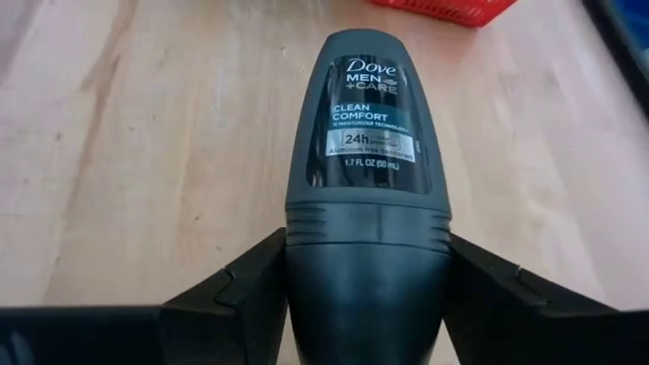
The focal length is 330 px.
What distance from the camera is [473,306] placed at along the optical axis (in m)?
0.076

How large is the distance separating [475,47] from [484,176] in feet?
0.472

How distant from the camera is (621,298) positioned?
0.230 meters

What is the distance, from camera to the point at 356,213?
0.248ft

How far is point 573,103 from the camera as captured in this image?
1.043 ft

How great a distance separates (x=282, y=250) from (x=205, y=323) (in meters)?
0.041

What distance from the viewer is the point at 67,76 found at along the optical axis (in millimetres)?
178

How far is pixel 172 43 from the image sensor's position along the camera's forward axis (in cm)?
20.8

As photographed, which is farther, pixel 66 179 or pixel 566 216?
pixel 566 216

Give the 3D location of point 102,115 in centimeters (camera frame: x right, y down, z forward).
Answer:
(-12.0, -3.8, 17.5)

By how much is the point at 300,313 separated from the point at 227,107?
15.4 centimetres

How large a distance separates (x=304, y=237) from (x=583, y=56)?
439 mm

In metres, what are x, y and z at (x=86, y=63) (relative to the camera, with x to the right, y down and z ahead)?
(-0.136, -0.069, 0.185)

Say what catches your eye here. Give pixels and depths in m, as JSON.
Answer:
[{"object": "dark grey roll-on deodorant", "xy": [369, 152], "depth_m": 0.082}]

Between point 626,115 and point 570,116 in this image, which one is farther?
point 626,115

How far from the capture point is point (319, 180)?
80mm

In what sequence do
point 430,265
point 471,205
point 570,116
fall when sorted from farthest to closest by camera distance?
point 570,116 → point 471,205 → point 430,265

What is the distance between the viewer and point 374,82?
0.094 metres
